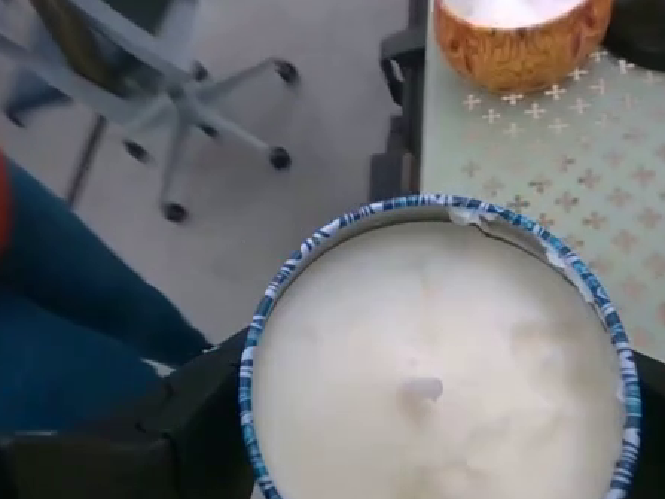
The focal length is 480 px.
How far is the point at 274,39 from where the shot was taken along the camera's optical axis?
1.832 meters

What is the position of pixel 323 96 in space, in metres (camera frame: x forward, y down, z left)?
(1.614, -0.508, 0.025)

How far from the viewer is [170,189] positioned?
1.687 m

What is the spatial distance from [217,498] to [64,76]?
1.277 metres

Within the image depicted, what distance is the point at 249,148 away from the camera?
163.4 cm

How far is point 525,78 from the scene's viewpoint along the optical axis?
0.163 metres

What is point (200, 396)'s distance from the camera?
0.071 meters

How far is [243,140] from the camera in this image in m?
1.555

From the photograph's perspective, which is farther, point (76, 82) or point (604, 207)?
point (76, 82)

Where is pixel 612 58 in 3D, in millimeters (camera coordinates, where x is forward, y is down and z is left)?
(172, -71, -105)

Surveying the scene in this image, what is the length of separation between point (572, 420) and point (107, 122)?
2.189 m

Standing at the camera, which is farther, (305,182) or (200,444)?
(305,182)

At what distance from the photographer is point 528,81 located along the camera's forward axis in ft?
0.541

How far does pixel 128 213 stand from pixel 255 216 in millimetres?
514

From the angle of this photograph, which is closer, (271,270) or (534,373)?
(534,373)

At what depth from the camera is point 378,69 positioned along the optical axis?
1579 millimetres

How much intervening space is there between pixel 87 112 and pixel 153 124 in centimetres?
57.2
